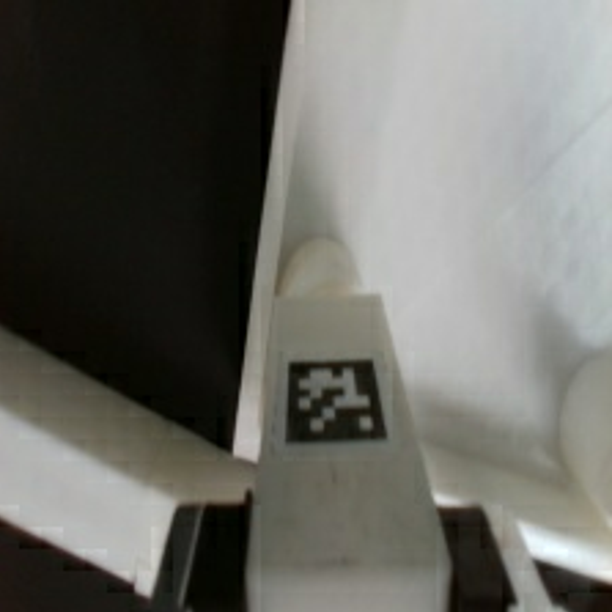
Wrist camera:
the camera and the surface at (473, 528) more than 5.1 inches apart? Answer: No
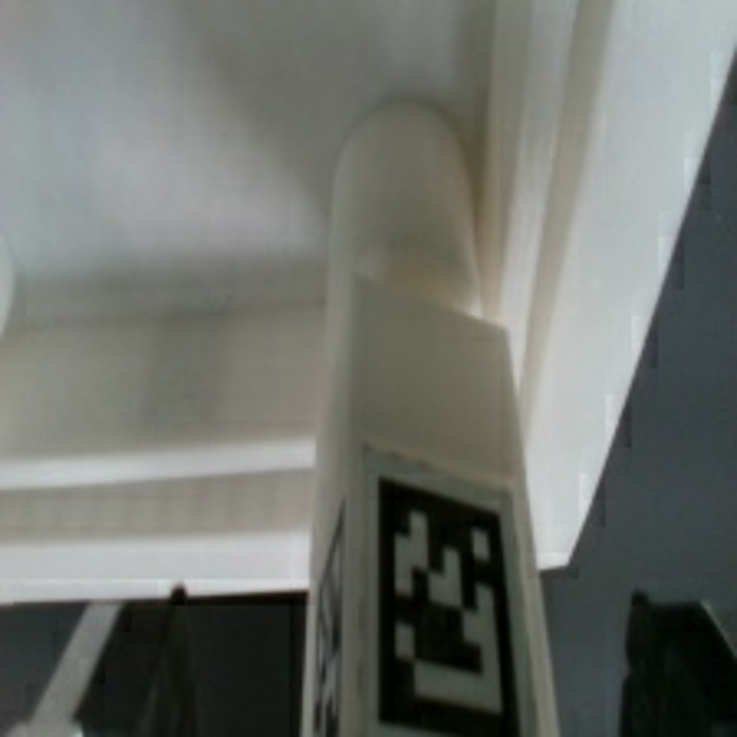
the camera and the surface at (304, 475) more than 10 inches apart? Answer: No
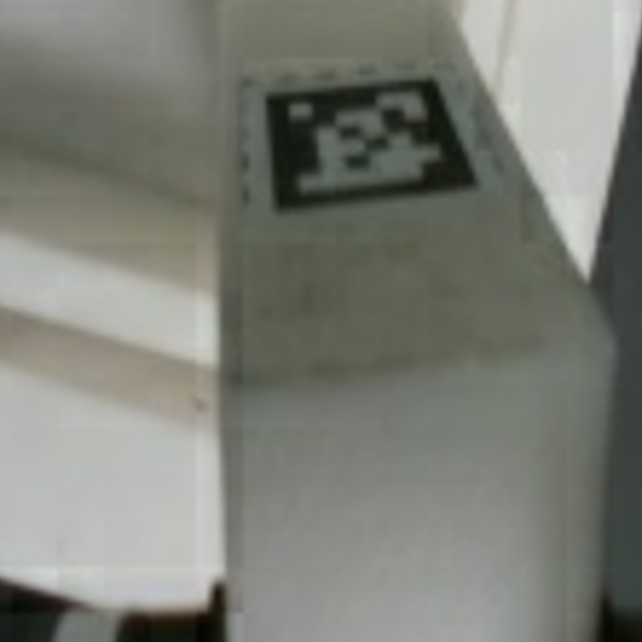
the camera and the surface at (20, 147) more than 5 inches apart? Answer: Yes
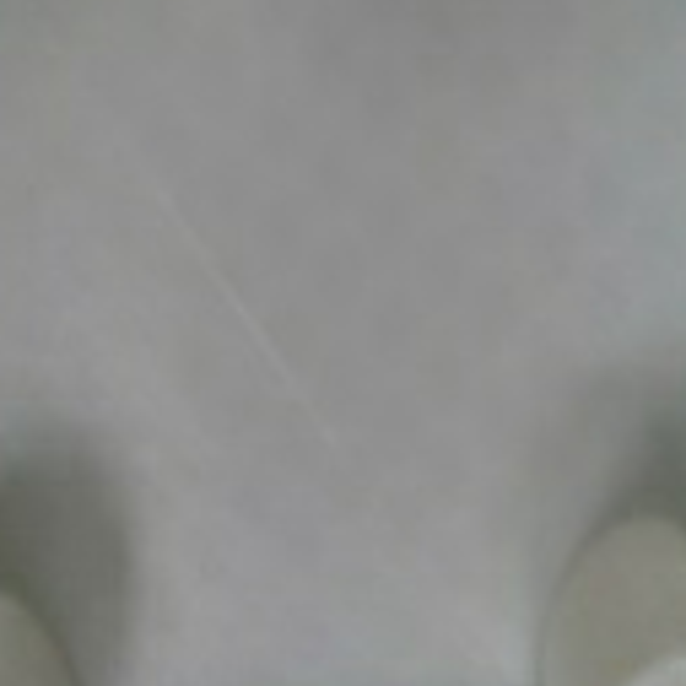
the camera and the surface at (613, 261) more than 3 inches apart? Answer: Yes
